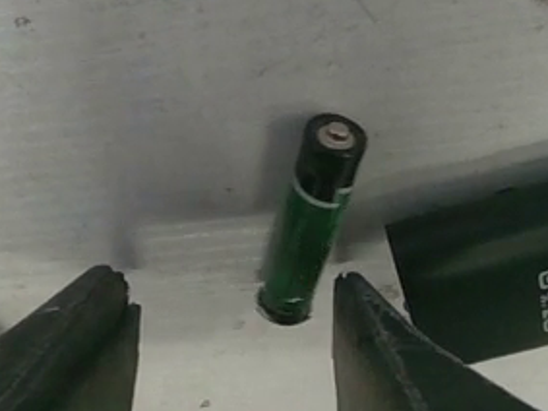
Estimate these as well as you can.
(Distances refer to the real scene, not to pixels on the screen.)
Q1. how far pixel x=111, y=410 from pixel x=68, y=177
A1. 3.8cm.

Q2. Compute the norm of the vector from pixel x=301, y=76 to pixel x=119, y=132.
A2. 3.0cm.

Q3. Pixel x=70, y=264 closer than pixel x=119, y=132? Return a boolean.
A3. False

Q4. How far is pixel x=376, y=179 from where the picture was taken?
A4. 14.5cm.

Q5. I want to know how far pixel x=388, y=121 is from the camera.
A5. 13.6cm.

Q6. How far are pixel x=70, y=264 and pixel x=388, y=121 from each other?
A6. 6.3cm.

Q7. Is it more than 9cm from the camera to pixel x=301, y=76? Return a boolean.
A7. True

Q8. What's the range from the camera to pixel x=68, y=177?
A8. 13.9cm.

